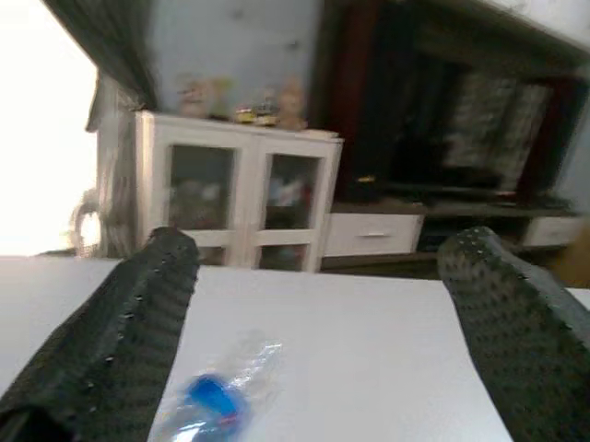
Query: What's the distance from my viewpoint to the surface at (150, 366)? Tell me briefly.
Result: Somewhere near 7.2 cm.
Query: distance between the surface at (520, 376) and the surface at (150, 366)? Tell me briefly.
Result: Around 7.1 cm.
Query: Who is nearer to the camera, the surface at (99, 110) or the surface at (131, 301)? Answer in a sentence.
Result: The surface at (131, 301) is closest.
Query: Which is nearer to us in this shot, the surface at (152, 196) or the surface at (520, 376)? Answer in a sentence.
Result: Pretty sure it's the surface at (520, 376).
